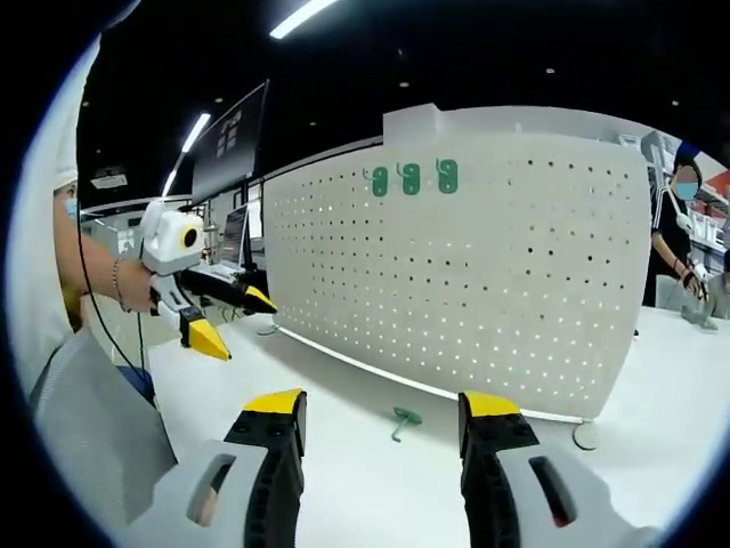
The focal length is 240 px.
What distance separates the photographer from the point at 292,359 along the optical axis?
44.4 cm

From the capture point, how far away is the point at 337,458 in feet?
0.73

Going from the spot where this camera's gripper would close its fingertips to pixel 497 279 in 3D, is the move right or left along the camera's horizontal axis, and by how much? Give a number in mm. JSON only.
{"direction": "right", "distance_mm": 133}

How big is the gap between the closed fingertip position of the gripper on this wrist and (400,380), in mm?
278

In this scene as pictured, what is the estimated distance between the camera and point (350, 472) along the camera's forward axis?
20.5cm

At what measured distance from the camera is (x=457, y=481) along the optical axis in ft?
0.60

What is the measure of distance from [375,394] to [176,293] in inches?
12.22

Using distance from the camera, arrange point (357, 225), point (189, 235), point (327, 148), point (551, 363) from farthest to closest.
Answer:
1. point (327, 148)
2. point (357, 225)
3. point (551, 363)
4. point (189, 235)

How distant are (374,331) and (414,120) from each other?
296.6 cm

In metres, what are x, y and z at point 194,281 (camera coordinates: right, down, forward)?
(-0.234, 0.001, 0.244)

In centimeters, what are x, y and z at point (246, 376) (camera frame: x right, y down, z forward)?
(-23.9, 17.5, 36.9)

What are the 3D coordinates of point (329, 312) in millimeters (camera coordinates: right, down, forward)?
(-92, 60, 448)

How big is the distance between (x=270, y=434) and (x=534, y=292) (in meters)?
0.29

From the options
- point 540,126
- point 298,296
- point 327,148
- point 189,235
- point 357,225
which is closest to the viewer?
point 189,235

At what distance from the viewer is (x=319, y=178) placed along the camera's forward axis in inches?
15.70

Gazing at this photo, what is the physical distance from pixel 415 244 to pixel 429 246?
0.066 ft

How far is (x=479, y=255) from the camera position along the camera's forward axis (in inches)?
10.79

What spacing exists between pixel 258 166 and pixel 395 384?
68.3 centimetres

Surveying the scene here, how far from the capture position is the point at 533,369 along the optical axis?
0.25 metres

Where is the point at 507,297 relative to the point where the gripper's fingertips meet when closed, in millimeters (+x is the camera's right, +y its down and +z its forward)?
(145, -35, 135)

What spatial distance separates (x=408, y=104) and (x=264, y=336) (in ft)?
10.26

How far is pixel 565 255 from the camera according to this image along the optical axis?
212 mm

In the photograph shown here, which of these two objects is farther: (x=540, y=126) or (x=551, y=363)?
(x=540, y=126)

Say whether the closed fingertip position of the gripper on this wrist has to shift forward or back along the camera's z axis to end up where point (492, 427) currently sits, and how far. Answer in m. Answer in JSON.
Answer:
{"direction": "back", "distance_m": 0.060}

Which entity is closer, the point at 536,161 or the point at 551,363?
the point at 536,161

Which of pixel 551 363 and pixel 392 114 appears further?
pixel 392 114

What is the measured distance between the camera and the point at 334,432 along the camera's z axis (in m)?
0.27
